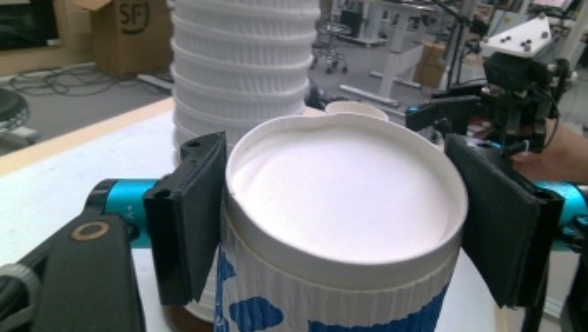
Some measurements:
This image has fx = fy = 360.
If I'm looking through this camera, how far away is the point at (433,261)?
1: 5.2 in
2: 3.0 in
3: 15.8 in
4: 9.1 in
2
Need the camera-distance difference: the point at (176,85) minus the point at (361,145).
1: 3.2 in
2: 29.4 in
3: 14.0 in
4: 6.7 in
1
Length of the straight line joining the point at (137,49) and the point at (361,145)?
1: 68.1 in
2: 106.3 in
2
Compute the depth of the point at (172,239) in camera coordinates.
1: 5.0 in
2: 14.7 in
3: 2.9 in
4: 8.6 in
3
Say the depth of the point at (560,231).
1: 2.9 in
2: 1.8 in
1
